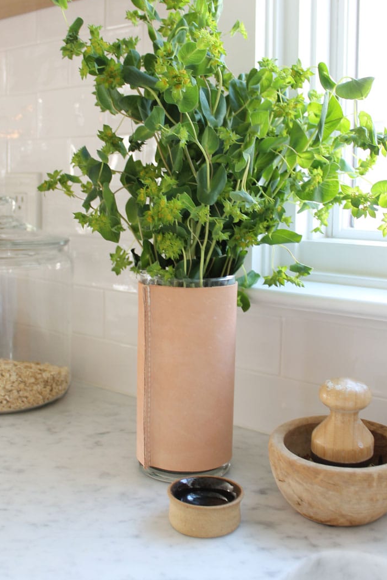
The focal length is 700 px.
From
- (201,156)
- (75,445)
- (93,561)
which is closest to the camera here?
(93,561)

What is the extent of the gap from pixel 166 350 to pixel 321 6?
585 mm

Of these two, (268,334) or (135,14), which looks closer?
(135,14)

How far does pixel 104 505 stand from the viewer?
2.65 feet

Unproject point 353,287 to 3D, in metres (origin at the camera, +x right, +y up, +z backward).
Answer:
(0.23, 0.00, -1.01)

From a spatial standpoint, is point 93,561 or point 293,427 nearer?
point 93,561

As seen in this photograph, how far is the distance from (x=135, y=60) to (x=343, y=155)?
1.39 ft

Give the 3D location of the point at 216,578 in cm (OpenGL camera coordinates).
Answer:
(2, -27, -66)

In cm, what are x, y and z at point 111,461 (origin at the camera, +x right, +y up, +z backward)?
(-11, -23, -94)

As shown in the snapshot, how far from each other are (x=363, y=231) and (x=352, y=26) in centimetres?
31

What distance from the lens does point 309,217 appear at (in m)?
1.09

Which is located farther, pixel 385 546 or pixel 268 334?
pixel 268 334

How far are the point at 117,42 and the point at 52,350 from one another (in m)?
0.61

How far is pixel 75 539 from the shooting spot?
73 centimetres

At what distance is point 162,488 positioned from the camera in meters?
0.85

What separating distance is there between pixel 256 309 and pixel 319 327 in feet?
0.34

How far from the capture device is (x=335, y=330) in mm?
965

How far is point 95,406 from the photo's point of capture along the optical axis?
3.84 ft

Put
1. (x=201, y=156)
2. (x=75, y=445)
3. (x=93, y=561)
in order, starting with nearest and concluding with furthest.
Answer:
(x=93, y=561)
(x=201, y=156)
(x=75, y=445)

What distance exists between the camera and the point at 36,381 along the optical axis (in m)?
1.14

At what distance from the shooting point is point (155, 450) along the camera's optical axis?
2.81ft

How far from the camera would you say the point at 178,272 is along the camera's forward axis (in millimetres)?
824

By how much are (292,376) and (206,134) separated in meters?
0.42
